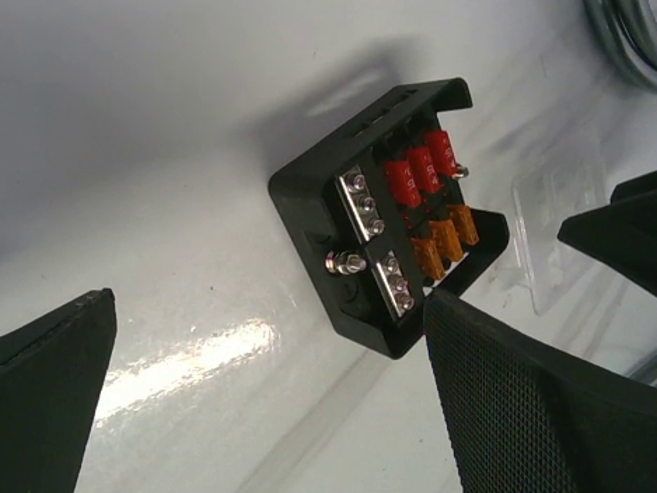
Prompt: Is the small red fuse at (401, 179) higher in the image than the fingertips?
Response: yes

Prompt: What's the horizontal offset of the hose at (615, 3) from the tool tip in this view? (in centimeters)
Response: right: 20.6

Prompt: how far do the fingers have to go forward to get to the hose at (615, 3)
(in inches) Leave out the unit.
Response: 8.6

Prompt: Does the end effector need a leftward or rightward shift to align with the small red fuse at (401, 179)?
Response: right

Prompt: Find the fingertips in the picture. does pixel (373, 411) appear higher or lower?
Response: lower

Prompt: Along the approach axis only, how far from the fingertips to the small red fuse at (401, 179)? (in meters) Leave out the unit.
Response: 0.068

